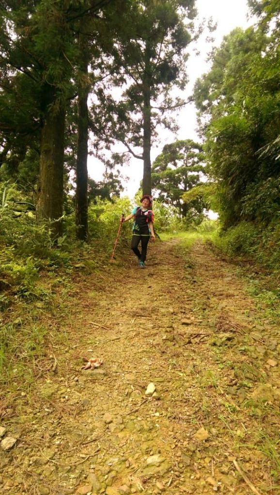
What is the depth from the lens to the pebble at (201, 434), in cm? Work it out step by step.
Edge pixels: (206, 429), (197, 440)
True size parallel to the image plane ≈ 9.8 cm
Apparent size = sqrt((206 - 197)^2 + (440 - 429)^2) = 14 px
Focal length ≈ 260 px
Distance = focal length * true size / apparent size = 260 * 9.8 / 14 = 182.0 cm
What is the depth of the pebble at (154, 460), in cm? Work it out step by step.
Edge pixels: (146, 461), (163, 458)
True size parallel to the image plane ≈ 11.8 cm
Apparent size = sqrt((163 - 146)^2 + (461 - 458)^2) = 17 px
Distance = focal length * true size / apparent size = 260 * 11.8 / 17 = 180.5 cm
